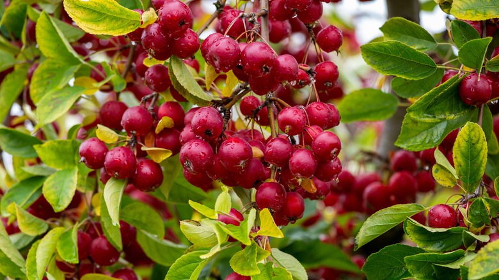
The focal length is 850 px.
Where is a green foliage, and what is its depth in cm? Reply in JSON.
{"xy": [398, 60], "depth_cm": 61.1}
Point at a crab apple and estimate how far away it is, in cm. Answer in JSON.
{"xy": [156, 42], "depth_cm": 59.5}
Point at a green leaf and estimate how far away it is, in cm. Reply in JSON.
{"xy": [427, 132], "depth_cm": 63.5}
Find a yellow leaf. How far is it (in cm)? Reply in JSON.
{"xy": [157, 153], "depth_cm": 64.0}
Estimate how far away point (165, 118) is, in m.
0.632
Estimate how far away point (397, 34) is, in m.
0.669
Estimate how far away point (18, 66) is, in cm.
81.5
